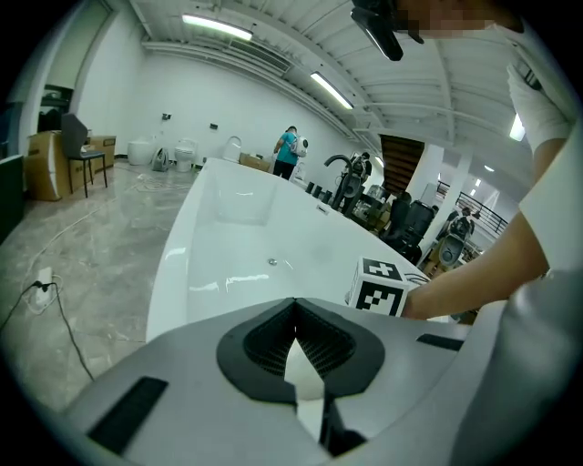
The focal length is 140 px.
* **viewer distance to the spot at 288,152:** 97 in
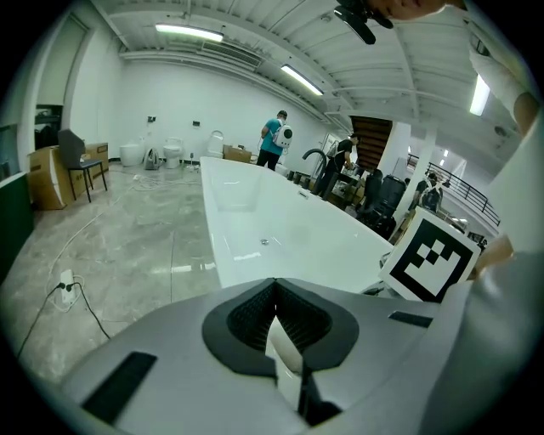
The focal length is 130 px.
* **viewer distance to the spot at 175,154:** 82 in
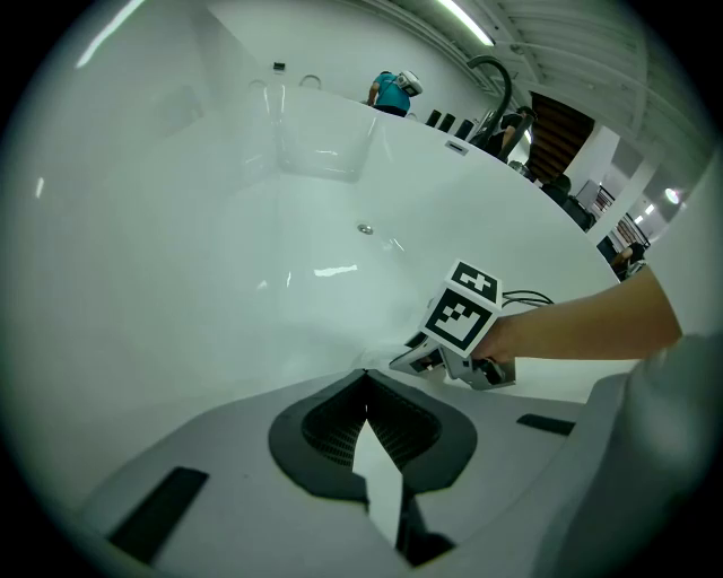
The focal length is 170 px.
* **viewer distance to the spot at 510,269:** 14 in
